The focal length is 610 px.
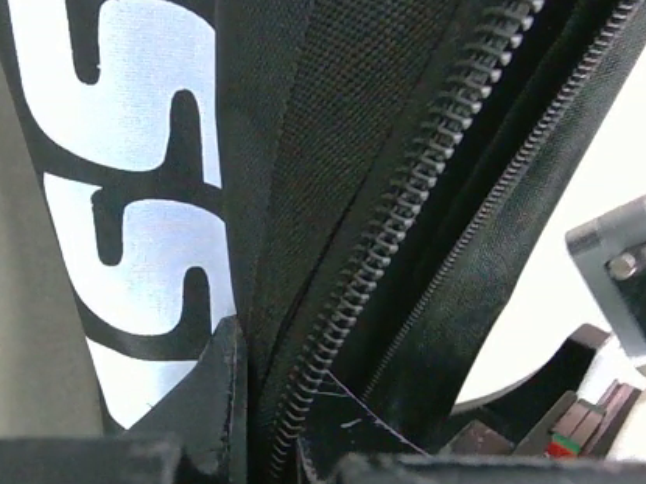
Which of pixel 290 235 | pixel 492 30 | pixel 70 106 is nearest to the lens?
pixel 492 30

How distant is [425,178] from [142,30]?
0.386 ft

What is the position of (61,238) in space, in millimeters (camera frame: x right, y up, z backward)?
(-79, 1, -177)

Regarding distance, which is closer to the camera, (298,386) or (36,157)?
(298,386)

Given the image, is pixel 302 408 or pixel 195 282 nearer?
pixel 302 408

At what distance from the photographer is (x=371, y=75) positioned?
0.087m

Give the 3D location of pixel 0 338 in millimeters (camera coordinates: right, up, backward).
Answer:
(-102, -30, -182)

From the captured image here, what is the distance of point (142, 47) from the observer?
168 millimetres

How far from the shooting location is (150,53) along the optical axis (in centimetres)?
16.9

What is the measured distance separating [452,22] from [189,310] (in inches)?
5.52

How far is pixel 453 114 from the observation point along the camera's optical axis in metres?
0.079

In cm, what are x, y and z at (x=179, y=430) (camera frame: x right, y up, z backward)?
(-1.9, -2.6, -8.0)

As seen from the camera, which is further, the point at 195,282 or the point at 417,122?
the point at 195,282

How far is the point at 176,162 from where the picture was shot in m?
0.181

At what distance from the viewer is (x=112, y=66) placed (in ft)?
0.546

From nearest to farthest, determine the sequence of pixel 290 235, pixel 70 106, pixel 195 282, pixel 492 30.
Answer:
1. pixel 492 30
2. pixel 290 235
3. pixel 70 106
4. pixel 195 282

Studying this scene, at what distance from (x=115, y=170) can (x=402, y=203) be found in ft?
0.387

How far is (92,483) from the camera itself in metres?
0.031

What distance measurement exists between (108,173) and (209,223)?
34 mm

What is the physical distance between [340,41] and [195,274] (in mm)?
119

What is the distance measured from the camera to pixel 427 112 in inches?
3.19

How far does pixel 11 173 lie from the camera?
17.4 cm
